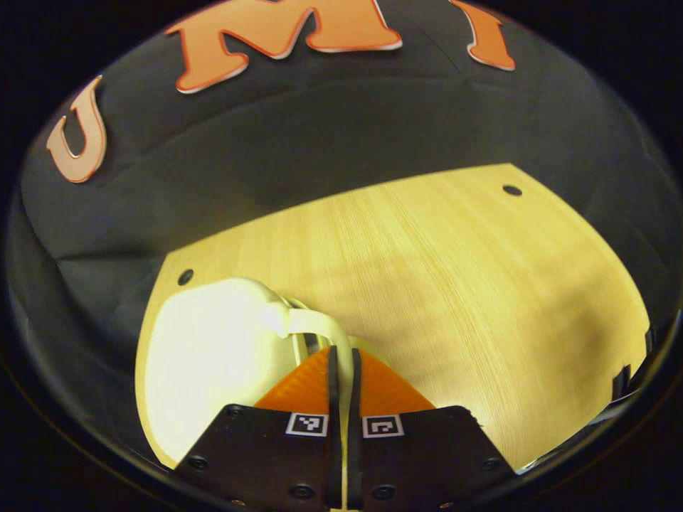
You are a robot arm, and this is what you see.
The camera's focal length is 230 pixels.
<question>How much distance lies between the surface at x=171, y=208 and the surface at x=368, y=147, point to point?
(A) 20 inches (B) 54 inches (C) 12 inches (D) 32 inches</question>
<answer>A</answer>
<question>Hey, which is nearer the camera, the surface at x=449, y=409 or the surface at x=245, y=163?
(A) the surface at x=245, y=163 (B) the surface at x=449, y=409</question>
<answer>B</answer>
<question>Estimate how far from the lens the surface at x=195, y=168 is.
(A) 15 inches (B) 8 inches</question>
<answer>A</answer>
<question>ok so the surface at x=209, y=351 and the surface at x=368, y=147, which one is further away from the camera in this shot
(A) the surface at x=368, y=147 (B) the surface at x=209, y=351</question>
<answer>A</answer>
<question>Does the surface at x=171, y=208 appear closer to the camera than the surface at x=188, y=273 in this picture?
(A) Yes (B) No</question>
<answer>A</answer>
